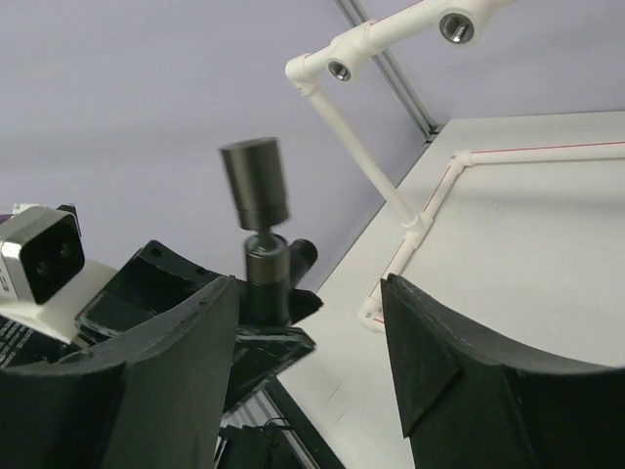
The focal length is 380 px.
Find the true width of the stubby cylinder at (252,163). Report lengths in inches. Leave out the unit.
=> 1.0
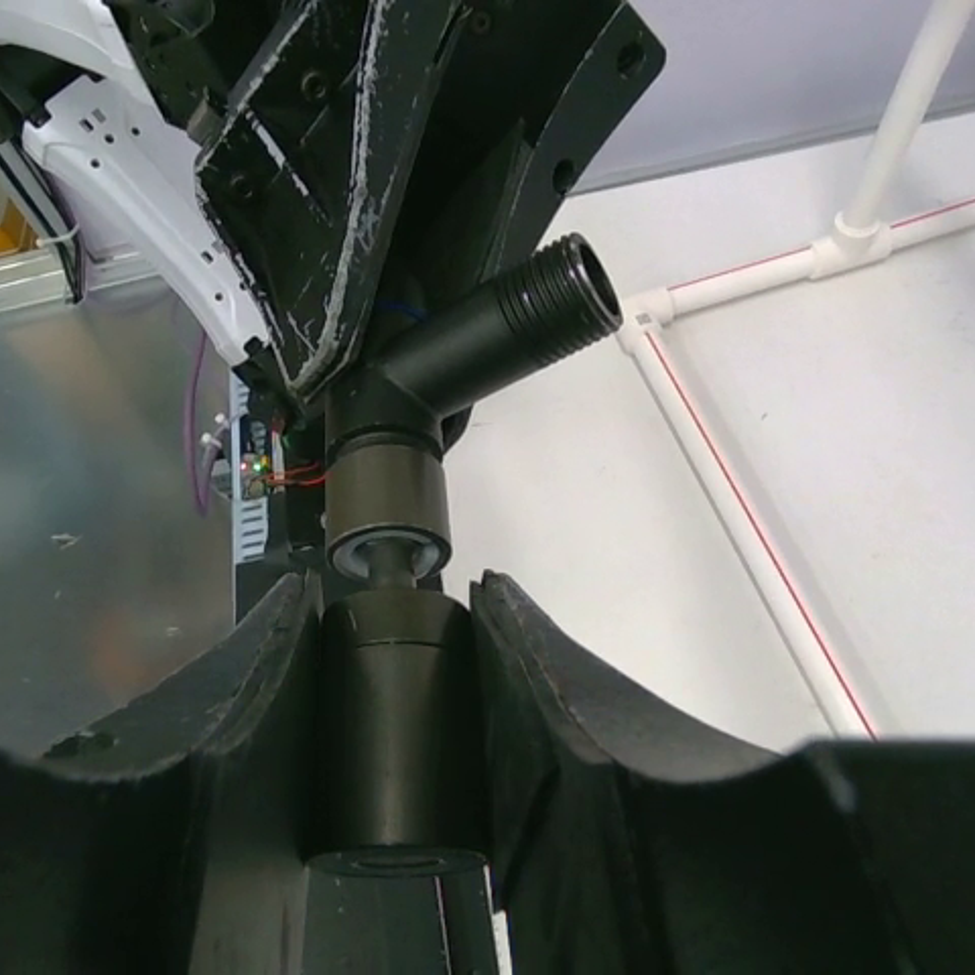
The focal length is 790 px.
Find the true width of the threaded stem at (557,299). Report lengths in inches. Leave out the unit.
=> 0.8
